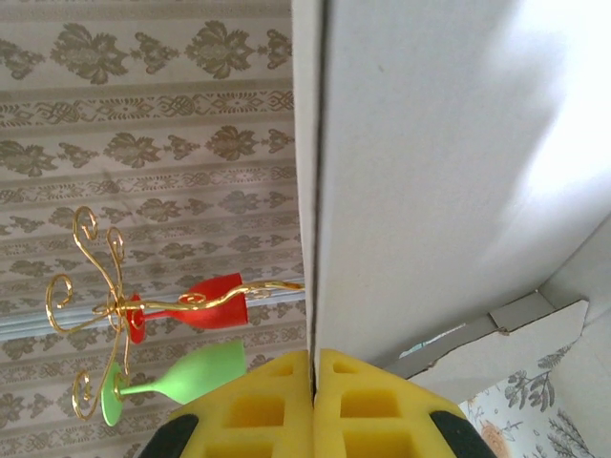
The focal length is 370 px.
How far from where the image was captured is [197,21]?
0.376 m

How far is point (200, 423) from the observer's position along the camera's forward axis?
61mm

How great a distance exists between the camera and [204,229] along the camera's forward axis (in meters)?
0.696

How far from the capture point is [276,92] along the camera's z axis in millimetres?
465

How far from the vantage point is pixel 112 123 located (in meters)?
0.463

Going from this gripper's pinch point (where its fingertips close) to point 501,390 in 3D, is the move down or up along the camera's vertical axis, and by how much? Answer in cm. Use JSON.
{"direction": "down", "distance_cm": 6.9}

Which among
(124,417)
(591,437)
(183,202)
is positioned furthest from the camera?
(124,417)

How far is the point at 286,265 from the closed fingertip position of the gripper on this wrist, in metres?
0.794

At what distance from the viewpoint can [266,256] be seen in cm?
82.5

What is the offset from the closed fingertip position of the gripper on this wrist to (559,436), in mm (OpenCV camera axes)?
(131, 74, 100)

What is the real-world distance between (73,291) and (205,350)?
0.495 meters

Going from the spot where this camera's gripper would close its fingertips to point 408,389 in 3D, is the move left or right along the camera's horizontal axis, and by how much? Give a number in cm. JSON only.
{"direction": "right", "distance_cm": 1.8}

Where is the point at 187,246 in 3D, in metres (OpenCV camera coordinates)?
(-0.239, 0.036, 0.738)

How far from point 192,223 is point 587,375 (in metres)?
0.611

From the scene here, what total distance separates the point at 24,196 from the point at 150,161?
198 millimetres

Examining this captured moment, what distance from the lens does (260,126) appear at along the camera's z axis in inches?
20.02

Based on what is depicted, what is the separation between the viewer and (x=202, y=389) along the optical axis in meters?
0.456

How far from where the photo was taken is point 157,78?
0.423m

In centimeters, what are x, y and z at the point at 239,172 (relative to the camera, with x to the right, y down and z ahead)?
(-10.7, -8.8, 57.9)

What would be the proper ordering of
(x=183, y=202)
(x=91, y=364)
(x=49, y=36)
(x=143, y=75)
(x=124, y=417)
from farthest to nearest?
(x=91, y=364)
(x=124, y=417)
(x=183, y=202)
(x=143, y=75)
(x=49, y=36)

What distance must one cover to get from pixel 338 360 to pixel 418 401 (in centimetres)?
2.2

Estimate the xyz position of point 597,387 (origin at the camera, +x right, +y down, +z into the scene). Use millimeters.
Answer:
(132, 73, 168)

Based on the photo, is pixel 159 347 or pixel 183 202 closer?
pixel 183 202

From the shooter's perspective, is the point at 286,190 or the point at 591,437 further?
the point at 286,190

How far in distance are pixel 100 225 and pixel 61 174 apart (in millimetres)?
135

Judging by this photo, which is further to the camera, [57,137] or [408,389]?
[57,137]

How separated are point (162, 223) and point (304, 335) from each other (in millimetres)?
447
